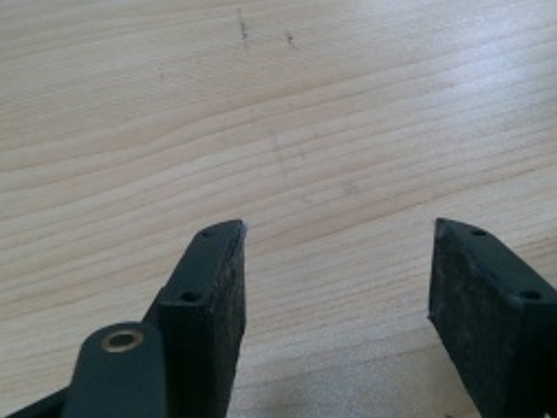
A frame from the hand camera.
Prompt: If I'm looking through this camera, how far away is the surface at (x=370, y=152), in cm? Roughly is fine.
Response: about 18 cm

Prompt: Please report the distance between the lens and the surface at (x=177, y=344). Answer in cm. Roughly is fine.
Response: about 7 cm

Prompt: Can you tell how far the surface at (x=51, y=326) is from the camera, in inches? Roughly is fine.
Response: about 6 in

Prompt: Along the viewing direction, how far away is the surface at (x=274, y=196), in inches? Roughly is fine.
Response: about 7 in

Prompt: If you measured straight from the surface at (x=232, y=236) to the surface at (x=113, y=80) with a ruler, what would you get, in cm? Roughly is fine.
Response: about 17 cm

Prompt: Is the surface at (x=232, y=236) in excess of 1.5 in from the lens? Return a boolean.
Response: true

